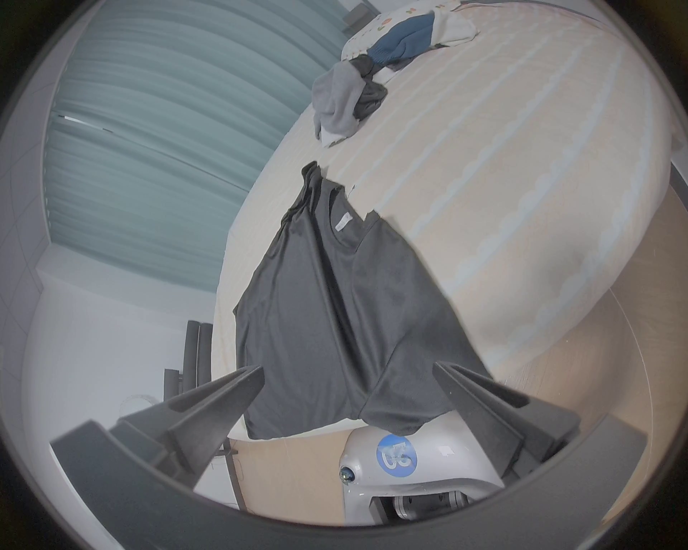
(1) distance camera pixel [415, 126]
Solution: 23.5 centimetres
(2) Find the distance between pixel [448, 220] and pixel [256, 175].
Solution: 171.4 centimetres
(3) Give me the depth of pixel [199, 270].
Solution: 195.0 centimetres
